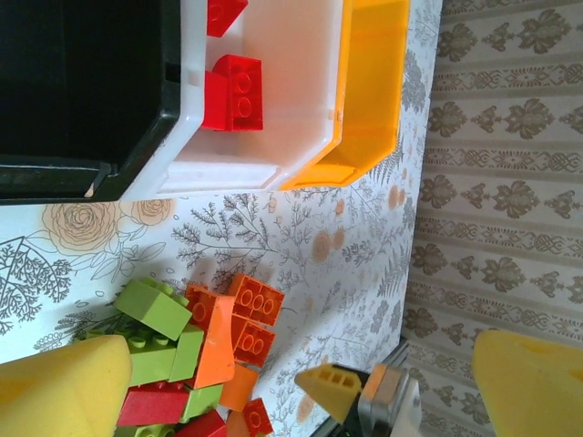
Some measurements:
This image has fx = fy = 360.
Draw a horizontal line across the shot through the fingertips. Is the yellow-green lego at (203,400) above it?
no
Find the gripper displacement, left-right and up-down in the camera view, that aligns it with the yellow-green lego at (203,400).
3 in to the left; 6 in down
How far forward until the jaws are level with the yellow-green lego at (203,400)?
roughly 4 in
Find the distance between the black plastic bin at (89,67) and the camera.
roughly 6 in
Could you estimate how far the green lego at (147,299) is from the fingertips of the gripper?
roughly 5 in
